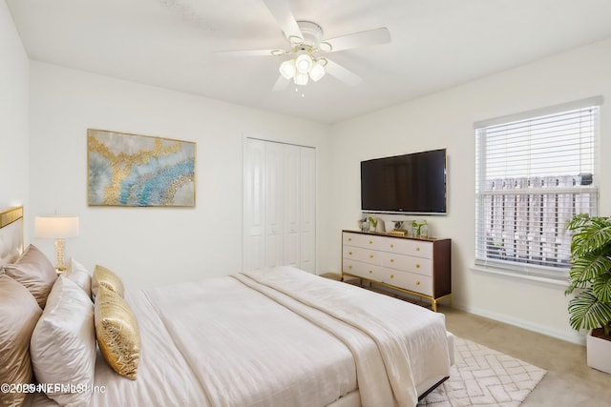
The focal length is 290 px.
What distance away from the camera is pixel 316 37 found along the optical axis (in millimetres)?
2355

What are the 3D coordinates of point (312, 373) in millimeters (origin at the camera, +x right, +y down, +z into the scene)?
(32, 771, 1337)

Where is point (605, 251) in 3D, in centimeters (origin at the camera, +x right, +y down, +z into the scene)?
(229, 36, 225)

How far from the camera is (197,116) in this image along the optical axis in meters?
3.88

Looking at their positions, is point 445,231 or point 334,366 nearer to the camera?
point 334,366

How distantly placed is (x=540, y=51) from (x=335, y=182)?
10.6ft

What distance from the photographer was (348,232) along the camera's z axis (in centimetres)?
445

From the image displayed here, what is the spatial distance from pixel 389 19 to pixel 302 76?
0.79 meters

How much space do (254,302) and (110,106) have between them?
2792mm

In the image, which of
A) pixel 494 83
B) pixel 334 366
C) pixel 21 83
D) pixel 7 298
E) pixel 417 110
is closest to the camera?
pixel 7 298

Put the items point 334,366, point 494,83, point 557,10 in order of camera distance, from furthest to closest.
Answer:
point 494,83 → point 557,10 → point 334,366

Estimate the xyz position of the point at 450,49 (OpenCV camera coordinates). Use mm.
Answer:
(1314, -1405, 2676)

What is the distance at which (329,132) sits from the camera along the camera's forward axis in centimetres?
535

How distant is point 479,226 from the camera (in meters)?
3.42

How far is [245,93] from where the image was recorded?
3.79m

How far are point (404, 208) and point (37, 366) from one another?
3.84 meters

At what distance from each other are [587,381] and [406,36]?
2.94 meters

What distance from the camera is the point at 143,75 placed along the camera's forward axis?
3.26 m

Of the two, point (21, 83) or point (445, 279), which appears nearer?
point (21, 83)

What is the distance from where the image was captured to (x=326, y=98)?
13.1 ft

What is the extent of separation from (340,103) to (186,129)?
2.11 metres

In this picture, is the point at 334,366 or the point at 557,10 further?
the point at 557,10

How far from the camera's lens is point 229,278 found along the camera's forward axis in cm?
283
